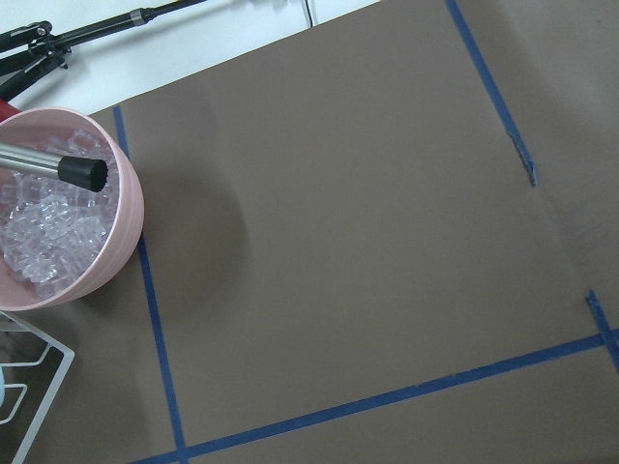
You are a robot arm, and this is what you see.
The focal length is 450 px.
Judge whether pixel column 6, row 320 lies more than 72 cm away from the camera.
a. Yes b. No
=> b. No
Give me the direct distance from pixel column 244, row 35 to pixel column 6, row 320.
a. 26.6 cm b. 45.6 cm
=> b. 45.6 cm
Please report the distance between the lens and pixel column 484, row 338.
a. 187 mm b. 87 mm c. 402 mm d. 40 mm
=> c. 402 mm
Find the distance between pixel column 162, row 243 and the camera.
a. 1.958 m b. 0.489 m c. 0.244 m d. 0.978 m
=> b. 0.489 m
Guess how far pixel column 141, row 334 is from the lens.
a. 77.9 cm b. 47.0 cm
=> b. 47.0 cm
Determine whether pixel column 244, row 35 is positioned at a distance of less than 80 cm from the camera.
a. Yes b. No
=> a. Yes
